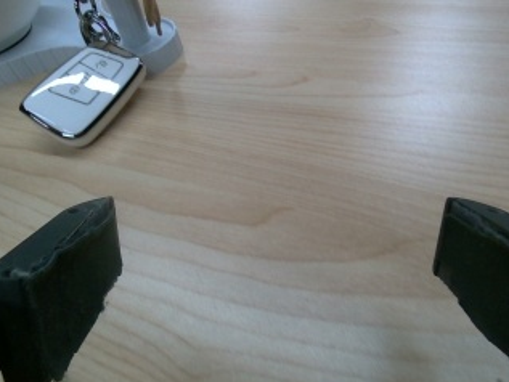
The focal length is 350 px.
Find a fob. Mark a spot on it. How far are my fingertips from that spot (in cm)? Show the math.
Where the fingertips would meet: at (275, 212), depth ≈ 11.2 cm
Fob: at (79, 98), depth ≈ 18.9 cm
Ahead = object depth - fingertip depth = 18.9 - 11.2 = 7.7 cm
Right of the fingertips ≈ -10.1 cm
Down from the fingertips ≈ -5.8 cm
Straight-line distance = √(ahead² + right² + down²) = √(7.7² + (-10.1)² + (-5.8)²) = 14.0 cm
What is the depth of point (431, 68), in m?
0.20
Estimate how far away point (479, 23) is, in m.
0.23
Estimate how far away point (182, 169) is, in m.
0.18
